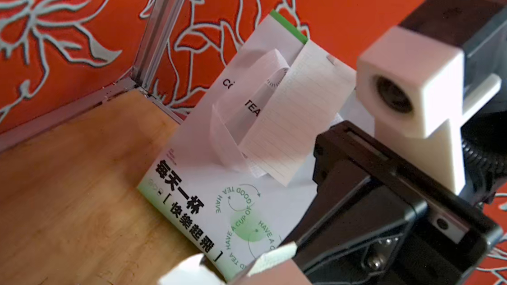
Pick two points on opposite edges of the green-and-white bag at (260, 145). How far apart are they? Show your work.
Actual span ≈ 26.0 cm
Edge pixels: (188, 238), (331, 56)
Span in the image = √((331 - 188)² + (238 - 56)²) = 231 px
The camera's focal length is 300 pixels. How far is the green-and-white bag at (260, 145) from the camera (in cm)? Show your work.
Distance from the camera = focal length × actual span / span in the image = 300 × 26.0 / 231 = 33.8 cm
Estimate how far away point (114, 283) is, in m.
0.339
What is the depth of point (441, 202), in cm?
15.6
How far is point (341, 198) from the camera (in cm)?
16.2
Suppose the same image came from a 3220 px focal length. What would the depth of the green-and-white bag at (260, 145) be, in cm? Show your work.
Distance from the camera = focal length × actual span / span in the image = 3220 × 26.0 / 231 = 362.4 cm
